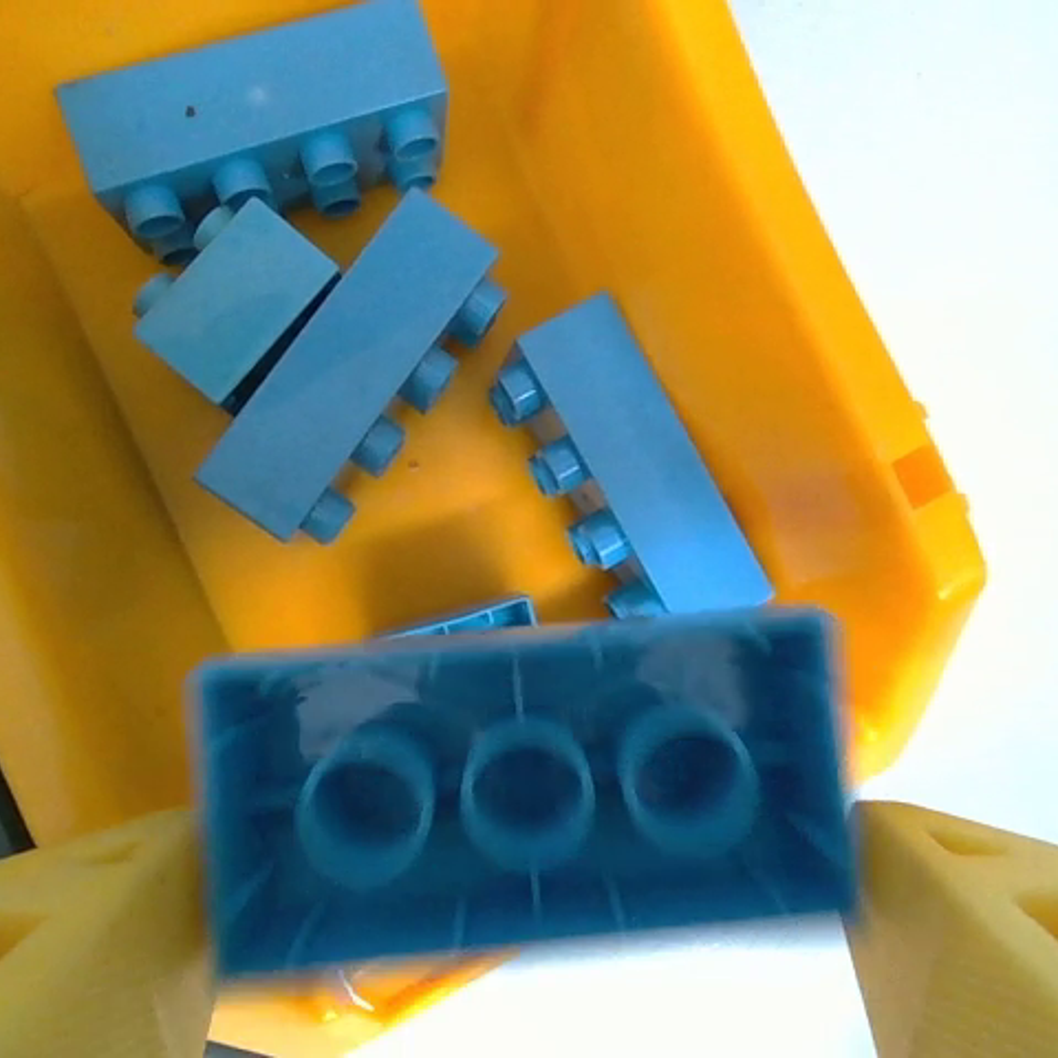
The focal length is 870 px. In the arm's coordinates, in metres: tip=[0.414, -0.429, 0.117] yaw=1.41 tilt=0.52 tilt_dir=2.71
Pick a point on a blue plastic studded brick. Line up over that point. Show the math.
Blue plastic studded brick: pixel (521, 805)
Going straight down, the gripper lands at: (535, 850)
Offset right in the picture ~ -0.003 m
Offset up in the picture ~ 0.008 m
Picture right, in the arm's axes = (cos(yaw), sin(yaw)) = (cos(1.41), sin(1.41)) = (0.160, 0.987)
Picture up, in the arm's axes = (-sin(yaw), cos(yaw)) = (-0.987, 0.160)
Move = offset right * picture right + offset up * picture up = -0.003 * (0.160, 0.987) + 0.008 * (-0.987, 0.160) = (-0.008, -0.002) m
Goal = tip + move = (0.414, -0.429) + (-0.008, -0.002) = (0.406, -0.431) m
Length of the move = sqrt((-0.008)**2 + (-0.002)**2) = 0.008 m
Lined up before moving (within 0.02 m)? 0.008 < 0.02, so yes
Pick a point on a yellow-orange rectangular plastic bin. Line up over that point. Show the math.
Yellow-orange rectangular plastic bin: pixel (675, 199)
Going straight down, the gripper lands at: (535, 850)
Offset right in the picture ~ 0.027 m
Offset up in the picture ~ 0.086 m
Picture right, in the arm's axes = (cos(yaw), sin(yaw)) = (cos(1.41), sin(1.41)) = (0.160, 0.987)
Picture up, in the arm's axes = (-sin(yaw), cos(yaw)) = (-0.987, 0.160)
Move = offset right * picture right + offset up * picture up = 0.027 * (0.160, 0.987) + 0.086 * (-0.987, 0.160) = (-0.081, 0.040) m
Goal = tip + move = (0.414, -0.429) + (-0.081, 0.040) = (0.333, -0.389) m
Length of the move = sqrt((-0.081)**2 + 0.040**2) = 0.090 m
Lined up before moving (within 0.02 m)? 0.090 >= 0.02, so no
